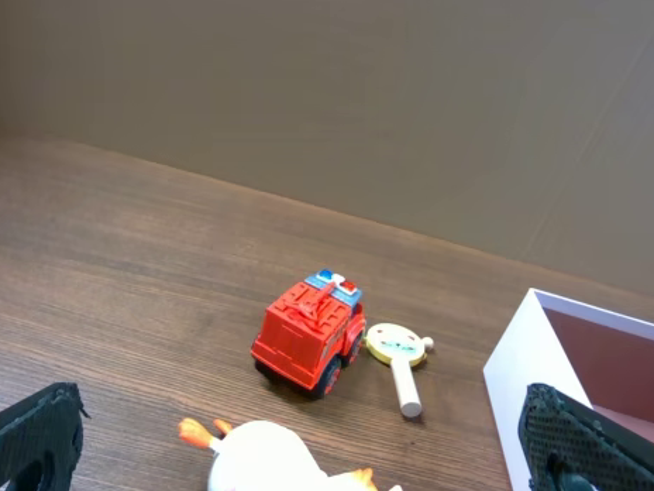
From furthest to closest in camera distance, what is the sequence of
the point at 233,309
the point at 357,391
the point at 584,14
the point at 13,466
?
the point at 584,14
the point at 233,309
the point at 357,391
the point at 13,466

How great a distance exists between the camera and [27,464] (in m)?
0.075

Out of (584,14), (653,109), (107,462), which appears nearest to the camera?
(107,462)

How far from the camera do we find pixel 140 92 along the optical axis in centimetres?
57.7

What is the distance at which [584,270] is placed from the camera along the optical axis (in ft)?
2.101

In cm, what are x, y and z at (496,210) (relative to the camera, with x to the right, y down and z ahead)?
(22.2, -4.5, 61.1)

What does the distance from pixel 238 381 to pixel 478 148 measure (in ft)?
1.359

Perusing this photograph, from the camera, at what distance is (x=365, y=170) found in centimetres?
60.0

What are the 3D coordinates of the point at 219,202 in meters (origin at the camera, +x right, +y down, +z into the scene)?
(-0.135, -0.054, 0.565)

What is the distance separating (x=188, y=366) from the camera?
1.068 feet

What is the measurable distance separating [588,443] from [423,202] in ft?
1.814

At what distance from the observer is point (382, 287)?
19.30 inches

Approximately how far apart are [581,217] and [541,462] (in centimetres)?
59.6

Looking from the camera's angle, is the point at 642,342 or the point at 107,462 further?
the point at 642,342

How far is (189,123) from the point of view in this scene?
591 millimetres

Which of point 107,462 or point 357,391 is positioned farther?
point 357,391

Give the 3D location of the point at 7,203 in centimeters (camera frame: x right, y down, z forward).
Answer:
(-32.2, -4.2, 44.2)

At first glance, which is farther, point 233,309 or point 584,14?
point 584,14

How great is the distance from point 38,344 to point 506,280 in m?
0.506

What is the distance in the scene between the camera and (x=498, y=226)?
0.622 metres

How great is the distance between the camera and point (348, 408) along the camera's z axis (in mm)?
332

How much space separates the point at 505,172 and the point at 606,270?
0.206 metres

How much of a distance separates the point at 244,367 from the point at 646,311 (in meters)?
0.546
